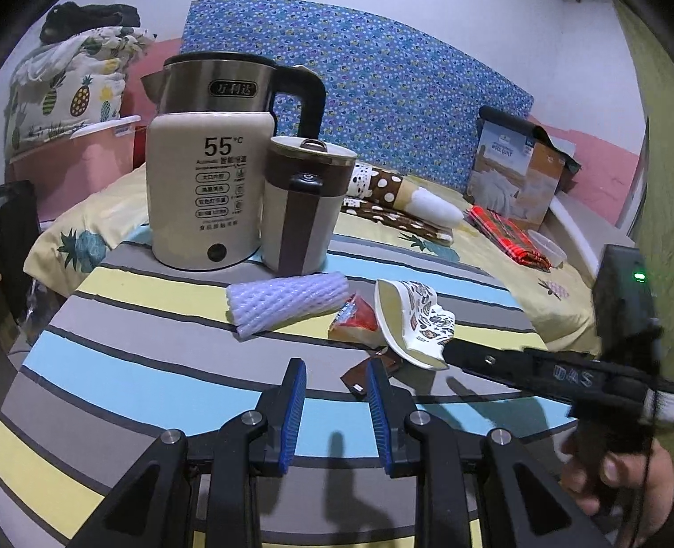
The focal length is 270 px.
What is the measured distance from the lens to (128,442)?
10.6 centimetres

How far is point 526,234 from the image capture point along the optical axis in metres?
1.07

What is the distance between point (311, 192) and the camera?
20.1 centimetres

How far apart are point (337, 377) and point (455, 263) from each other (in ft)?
1.06

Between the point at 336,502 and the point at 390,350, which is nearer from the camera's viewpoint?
the point at 336,502

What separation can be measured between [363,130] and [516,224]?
88.8cm

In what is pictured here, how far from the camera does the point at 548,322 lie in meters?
0.60

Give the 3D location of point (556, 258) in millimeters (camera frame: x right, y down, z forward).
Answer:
(991, -95, 941)

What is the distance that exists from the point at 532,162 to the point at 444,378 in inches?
47.86

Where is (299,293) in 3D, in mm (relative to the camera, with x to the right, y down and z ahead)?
(-31, 16, 224)

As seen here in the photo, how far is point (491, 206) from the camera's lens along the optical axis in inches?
47.74

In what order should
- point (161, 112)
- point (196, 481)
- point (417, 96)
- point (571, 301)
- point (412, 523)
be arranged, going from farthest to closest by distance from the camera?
point (417, 96)
point (571, 301)
point (161, 112)
point (412, 523)
point (196, 481)

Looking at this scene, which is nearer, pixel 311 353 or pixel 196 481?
pixel 196 481

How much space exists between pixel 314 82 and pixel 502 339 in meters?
0.38

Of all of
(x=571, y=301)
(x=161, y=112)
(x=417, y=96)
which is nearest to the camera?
(x=161, y=112)

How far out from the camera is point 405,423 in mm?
73

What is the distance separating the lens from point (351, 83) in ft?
3.56

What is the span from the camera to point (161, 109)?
0.588ft

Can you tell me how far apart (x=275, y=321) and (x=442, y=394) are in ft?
0.50

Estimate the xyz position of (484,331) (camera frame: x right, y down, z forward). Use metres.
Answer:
(0.180, 0.067, 0.292)

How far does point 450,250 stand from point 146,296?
674 millimetres

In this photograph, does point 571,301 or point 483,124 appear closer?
point 571,301

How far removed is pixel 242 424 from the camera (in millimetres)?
70
